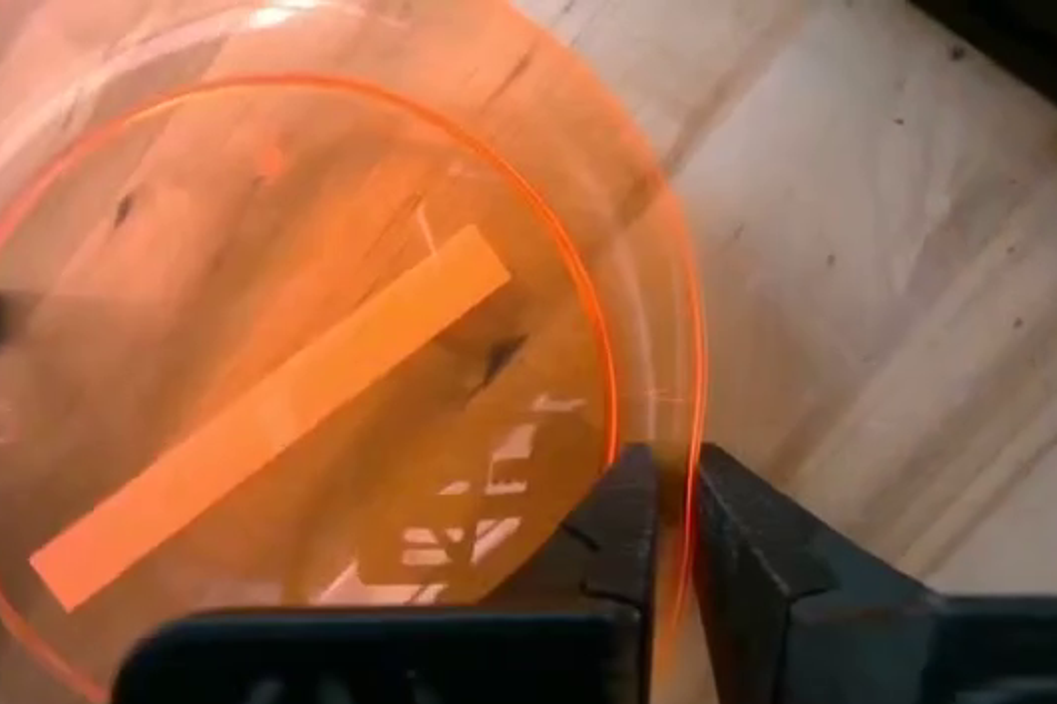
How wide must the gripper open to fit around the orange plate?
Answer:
1.4 centimetres
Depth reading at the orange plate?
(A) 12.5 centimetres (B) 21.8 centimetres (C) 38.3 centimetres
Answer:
A
